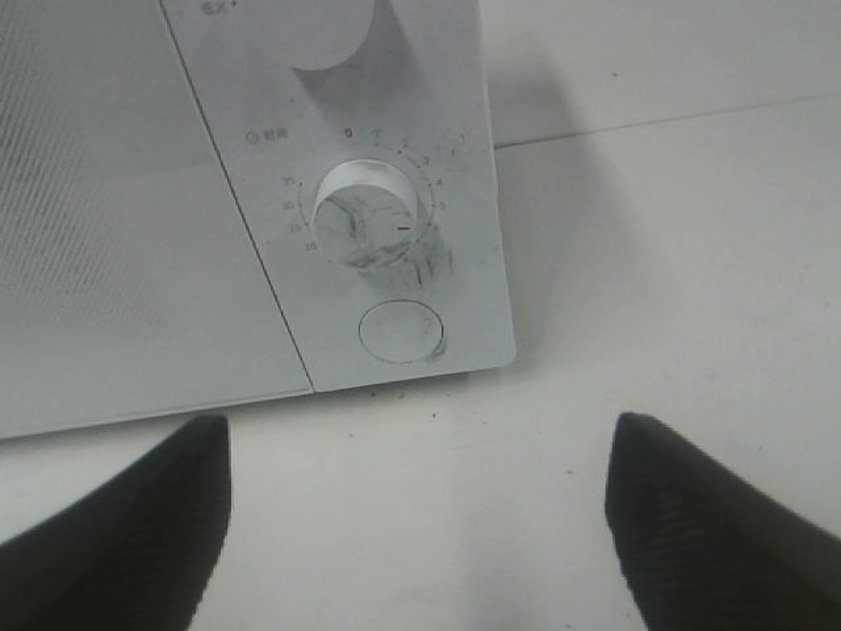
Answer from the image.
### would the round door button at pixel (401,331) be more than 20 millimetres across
Yes

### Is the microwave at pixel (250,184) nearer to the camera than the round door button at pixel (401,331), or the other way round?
The microwave

